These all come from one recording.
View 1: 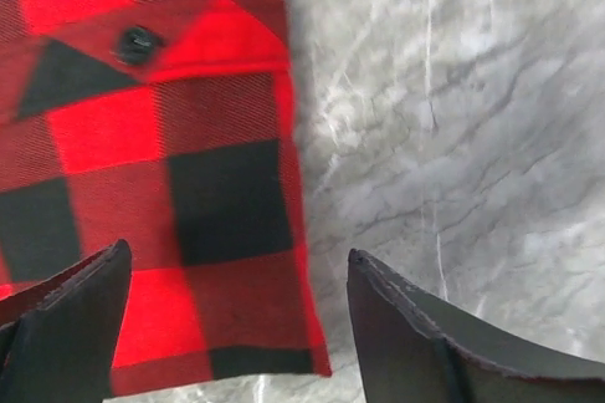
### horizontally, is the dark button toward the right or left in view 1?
Left.

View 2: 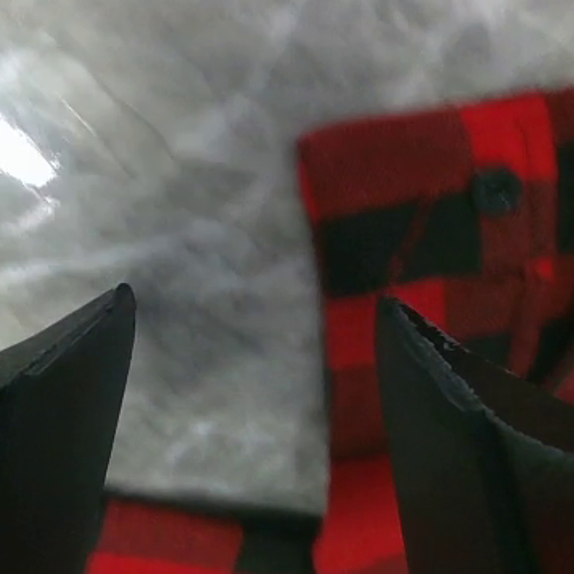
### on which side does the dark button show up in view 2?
Right.

